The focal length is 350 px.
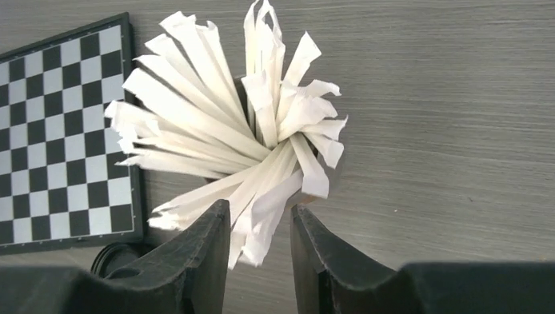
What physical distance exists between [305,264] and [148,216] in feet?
1.31

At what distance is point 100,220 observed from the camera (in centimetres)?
45.2

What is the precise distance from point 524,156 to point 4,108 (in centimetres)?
69.8

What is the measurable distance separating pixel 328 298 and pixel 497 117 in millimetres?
367

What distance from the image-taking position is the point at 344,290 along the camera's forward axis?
0.178 feet

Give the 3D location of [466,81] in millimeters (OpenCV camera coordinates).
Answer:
(197, -78, 369)

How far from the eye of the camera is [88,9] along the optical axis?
20.66 inches

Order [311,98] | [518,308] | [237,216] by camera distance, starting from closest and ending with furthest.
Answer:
1. [518,308]
2. [311,98]
3. [237,216]

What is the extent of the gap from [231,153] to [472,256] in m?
0.27

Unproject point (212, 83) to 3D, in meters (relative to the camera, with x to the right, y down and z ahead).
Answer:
(-0.046, -0.051, 0.241)

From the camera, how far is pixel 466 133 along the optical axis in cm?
36.3

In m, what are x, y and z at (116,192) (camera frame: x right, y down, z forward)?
(-0.214, 0.047, 0.450)

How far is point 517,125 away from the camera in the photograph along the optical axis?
0.35m

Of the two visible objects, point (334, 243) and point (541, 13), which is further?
point (541, 13)

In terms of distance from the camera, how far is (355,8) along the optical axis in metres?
0.41

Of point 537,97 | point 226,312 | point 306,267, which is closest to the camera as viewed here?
point 306,267

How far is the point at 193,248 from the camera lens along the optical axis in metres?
0.09

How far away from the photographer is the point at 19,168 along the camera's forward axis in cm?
50.2

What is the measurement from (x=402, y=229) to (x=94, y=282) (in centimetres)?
37.0

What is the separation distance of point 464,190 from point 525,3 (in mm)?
200

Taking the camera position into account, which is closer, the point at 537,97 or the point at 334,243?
the point at 334,243

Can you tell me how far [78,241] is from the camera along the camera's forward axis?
459mm
